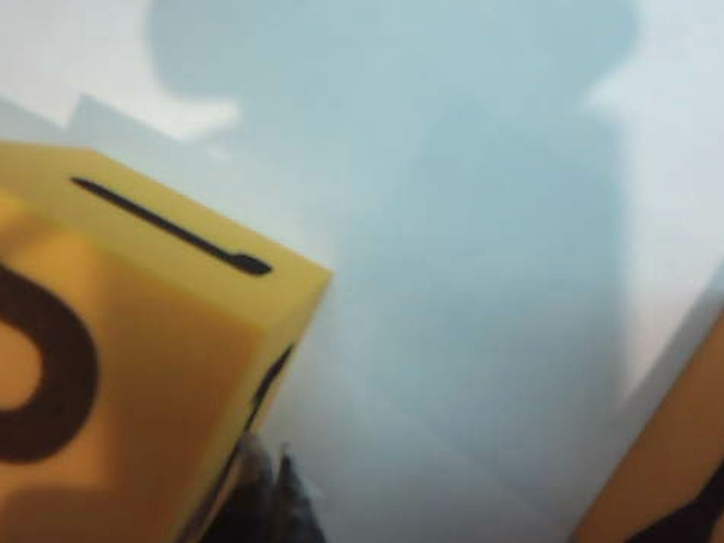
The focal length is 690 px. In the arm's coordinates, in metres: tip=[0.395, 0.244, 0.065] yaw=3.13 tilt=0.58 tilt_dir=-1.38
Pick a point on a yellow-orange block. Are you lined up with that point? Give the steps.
Yellow-orange block: pixel (25, 376)
Spot straight below the gripper: (310, 415)
Offset right in the picture ≈ -0.024 m
Offset up in the picture ≈ 0.017 m
Picture right, in the arm's axes = (cos(yaw), sin(yaw)) = (cos(3.13), sin(3.13)) = (-1.000, 0.012)
Picture up, in the arm's axes = (-sin(yaw), cos(yaw)) = (-0.012, -1.000)
Move = offset right · picture right + offset up · picture up = -0.024 · (-1.000, 0.012) + 0.017 · (-0.012, -1.000) = (0.024, -0.017) m
New position = tip + move = (0.395, 0.244) + (0.024, -0.017) = (0.419, 0.227) m
Length of the move = √(0.024² + (-0.017)²) = 0.029 m
Lined up (within 0.02 m)? 0.029 ≥ 0.02, so no
